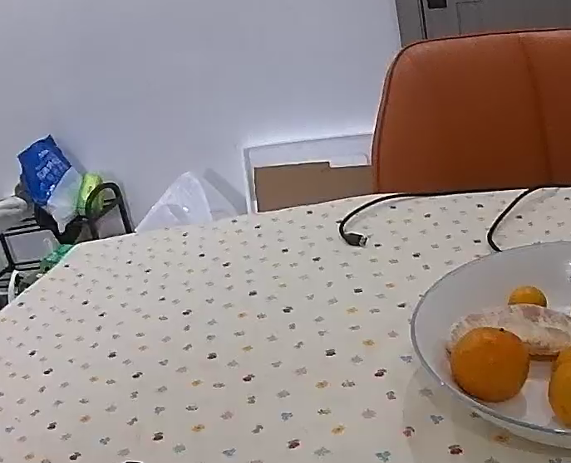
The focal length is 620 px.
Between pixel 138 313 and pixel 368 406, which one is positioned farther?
pixel 138 313

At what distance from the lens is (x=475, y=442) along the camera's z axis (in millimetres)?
295

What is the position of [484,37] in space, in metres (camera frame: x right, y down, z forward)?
(0.252, -0.261, 0.757)

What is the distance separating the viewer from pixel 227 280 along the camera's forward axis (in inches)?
21.45

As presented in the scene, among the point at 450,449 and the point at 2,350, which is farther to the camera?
the point at 2,350

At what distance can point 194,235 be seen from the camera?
0.67m

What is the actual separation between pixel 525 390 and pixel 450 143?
44.0cm

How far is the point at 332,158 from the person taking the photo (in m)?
1.85

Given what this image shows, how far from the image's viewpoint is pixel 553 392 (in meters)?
0.28

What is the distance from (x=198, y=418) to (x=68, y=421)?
0.323 feet

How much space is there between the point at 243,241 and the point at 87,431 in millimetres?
292

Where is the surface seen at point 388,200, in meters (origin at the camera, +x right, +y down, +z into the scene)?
(0.107, -0.033, 0.642)

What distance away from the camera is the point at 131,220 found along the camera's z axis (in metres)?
2.13

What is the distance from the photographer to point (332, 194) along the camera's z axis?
1.84 meters

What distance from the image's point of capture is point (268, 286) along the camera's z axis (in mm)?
511

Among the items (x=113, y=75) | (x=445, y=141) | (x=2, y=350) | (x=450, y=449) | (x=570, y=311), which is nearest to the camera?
(x=450, y=449)

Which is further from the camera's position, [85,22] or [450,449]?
[85,22]

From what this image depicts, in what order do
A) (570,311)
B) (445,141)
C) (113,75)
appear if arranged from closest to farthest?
(570,311)
(445,141)
(113,75)

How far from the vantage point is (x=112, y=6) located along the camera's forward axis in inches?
73.23

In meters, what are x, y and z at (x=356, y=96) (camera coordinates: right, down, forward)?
(0.205, -0.404, 1.806)

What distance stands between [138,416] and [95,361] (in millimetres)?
97

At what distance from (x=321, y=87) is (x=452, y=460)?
5.343 ft

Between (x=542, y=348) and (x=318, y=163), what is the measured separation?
5.053 feet
